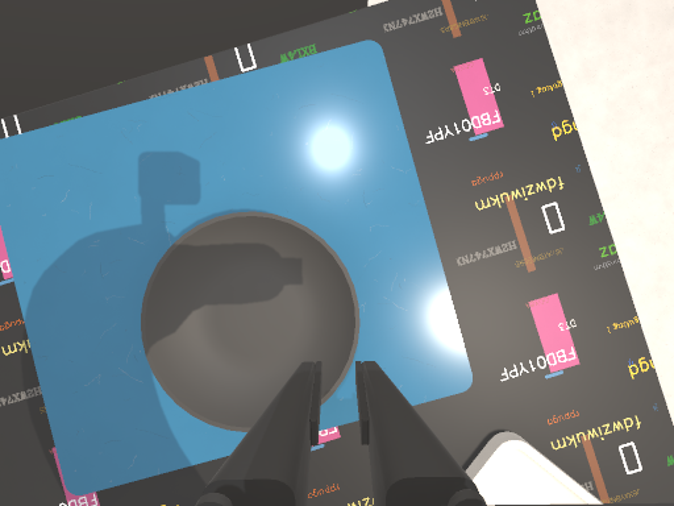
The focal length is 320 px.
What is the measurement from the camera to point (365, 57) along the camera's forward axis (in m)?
0.243

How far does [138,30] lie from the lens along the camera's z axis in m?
0.568

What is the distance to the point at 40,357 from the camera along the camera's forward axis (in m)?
0.240

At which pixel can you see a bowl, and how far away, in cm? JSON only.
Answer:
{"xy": [246, 315], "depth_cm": 23.5}

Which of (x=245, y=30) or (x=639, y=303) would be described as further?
(x=639, y=303)

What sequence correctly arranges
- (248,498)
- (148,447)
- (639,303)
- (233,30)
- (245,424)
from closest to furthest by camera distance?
(248,498) → (245,424) → (148,447) → (233,30) → (639,303)

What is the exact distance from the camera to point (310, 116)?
0.794 ft

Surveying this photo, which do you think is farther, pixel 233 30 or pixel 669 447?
pixel 233 30

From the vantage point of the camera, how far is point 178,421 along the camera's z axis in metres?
0.238

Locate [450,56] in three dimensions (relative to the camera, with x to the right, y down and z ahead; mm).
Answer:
(87, -150, 245)

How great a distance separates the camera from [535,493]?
23.5 centimetres

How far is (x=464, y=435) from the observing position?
23.9 centimetres

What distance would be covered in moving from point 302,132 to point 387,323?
6.16 inches

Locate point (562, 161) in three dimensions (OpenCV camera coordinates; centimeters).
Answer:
(17.0, -6.9, 24.3)

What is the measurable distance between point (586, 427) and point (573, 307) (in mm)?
89

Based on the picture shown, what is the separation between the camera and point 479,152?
0.243 meters

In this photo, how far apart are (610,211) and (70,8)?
130.0 centimetres

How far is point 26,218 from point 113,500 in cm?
22.0
